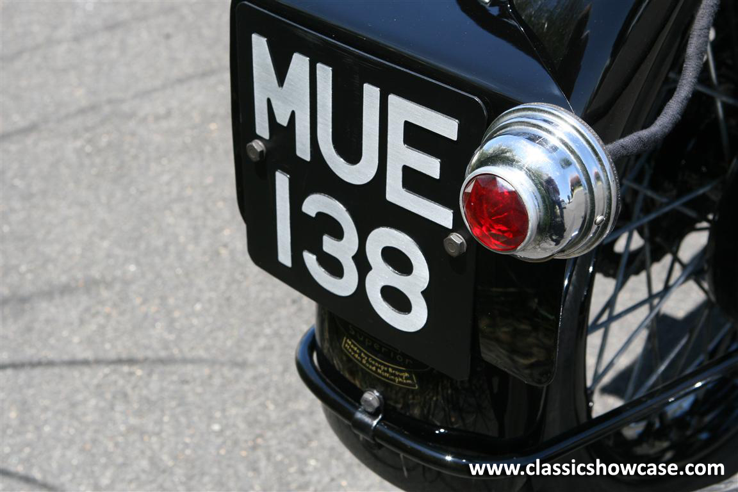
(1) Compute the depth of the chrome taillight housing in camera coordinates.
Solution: The chrome taillight housing lies at roughly 0.666 m from the camera.
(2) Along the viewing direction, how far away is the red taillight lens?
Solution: The red taillight lens sits 0.686 m from the camera.
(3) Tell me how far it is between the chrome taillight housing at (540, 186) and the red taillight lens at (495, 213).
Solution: Straight-line distance, the chrome taillight housing at (540, 186) to the red taillight lens at (495, 213): 0.031 m.
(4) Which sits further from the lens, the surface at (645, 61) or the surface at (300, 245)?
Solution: Comparing how far the surface at (300, 245) and the surface at (645, 61) are from the camera, the farther is the surface at (300, 245).
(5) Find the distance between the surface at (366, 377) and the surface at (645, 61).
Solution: The surface at (645, 61) lies at a distance from the surface at (366, 377) of about 0.272 m.
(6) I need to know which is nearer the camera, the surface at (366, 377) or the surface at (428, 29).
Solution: Of the surface at (366, 377) and the surface at (428, 29), the one in front from the camera's view is the surface at (428, 29).
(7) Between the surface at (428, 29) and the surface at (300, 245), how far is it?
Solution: The estimated distance from the surface at (428, 29) to the surface at (300, 245) is 0.177 m.
